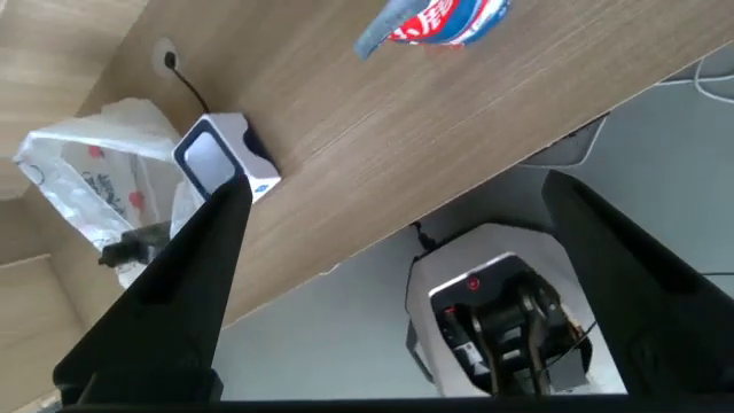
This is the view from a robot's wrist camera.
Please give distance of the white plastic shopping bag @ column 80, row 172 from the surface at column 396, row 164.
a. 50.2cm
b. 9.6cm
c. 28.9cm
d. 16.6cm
a
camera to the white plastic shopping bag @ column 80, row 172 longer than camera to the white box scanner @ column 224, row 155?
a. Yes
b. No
a
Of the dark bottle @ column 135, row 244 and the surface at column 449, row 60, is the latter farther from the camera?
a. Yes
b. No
b
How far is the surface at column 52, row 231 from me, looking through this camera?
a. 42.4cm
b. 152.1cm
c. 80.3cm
c
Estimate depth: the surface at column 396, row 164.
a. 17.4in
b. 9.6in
a
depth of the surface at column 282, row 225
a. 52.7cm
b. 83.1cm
a
